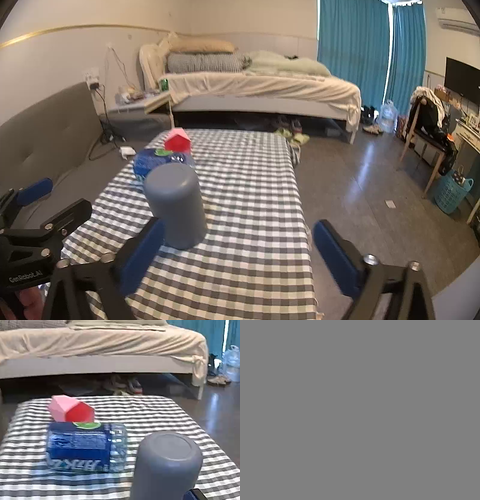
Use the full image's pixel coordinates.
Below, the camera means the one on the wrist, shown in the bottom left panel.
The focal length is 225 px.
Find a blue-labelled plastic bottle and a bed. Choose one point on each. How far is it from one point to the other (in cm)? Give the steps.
Blue-labelled plastic bottle: pixel (85, 448), depth ≈ 29.4 cm
Bed: pixel (83, 340), depth ≈ 158.8 cm
Offset across the image ≈ 66.7 cm
Depth offset = 158.8 - 29.4 = 129.4 cm
Straight-line distance = √(offset across the image² + depth offset²) = √(66.7² + 129.4²) = 145.6 cm
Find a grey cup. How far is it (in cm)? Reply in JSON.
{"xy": [164, 482], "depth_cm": 19.5}
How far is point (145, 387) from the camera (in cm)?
201.6
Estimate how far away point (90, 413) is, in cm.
40.2
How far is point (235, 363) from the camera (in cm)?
242.7
